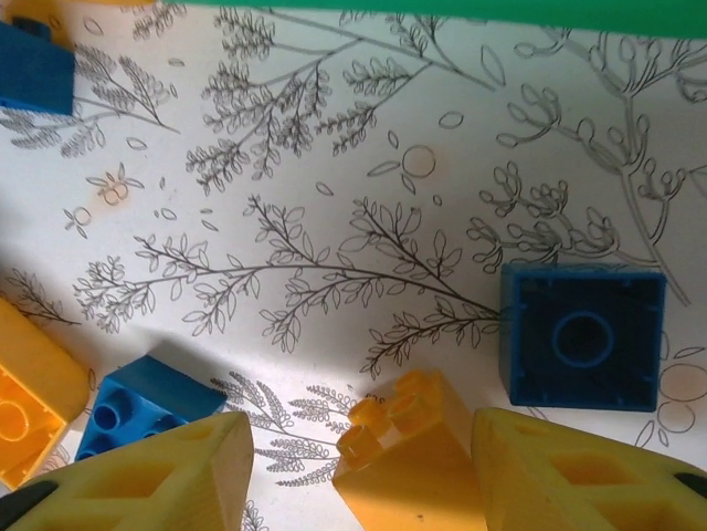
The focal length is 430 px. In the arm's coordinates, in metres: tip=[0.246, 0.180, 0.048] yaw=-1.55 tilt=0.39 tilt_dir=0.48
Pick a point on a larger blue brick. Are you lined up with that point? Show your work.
Larger blue brick: pixel (38, 69)
Going straight down, the gripper lands at: (381, 373)
Error right in the picture ≈ -0.094 m
Error up in the picture ≈ 0.089 m
Picture right, in the arm's axes = (cos(yaw), sin(yaw)) = (cos(-1.55), sin(-1.55)) = (0.021, -1.000)
Picture up, in the arm's axes = (-sin(yaw), cos(yaw)) = (1.000, 0.021)
Move = error right × picture right + error up × picture up = -0.094 × (0.021, -1.000) + 0.089 × (1.000, 0.021) = (0.087, 0.096) m
Target = tip + move = (0.246, 0.180) + (0.087, 0.096) = (0.333, 0.276) m
Distance to move = √(0.087² + 0.096²) = 0.130 m
Lined up (within 0.02 m)? 0.130 ≥ 0.02, so no
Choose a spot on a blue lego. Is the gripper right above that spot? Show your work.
Blue lego: pixel (580, 325)
Going straight down, the gripper lands at: (381, 373)
Error right in the picture ≈ 0.048 m
Error up in the picture ≈ 0.020 m
Picture right, in the arm's axes = (cos(yaw), sin(yaw)) = (cos(-1.55), sin(-1.55)) = (0.021, -1.000)
Picture up, in the arm's axes = (-sin(yaw), cos(yaw)) = (1.000, 0.021)
Move = error right × picture right + error up × picture up = 0.048 × (0.021, -1.000) + 0.020 × (1.000, 0.021) = (0.021, -0.048) m
Target = tip + move = (0.246, 0.180) + (0.021, -0.048) = (0.267, 0.132) m
Distance to move = √(0.021² + (-0.048)²) = 0.052 m
Lined up (within 0.02 m)? 0.052 ≥ 0.02, so no
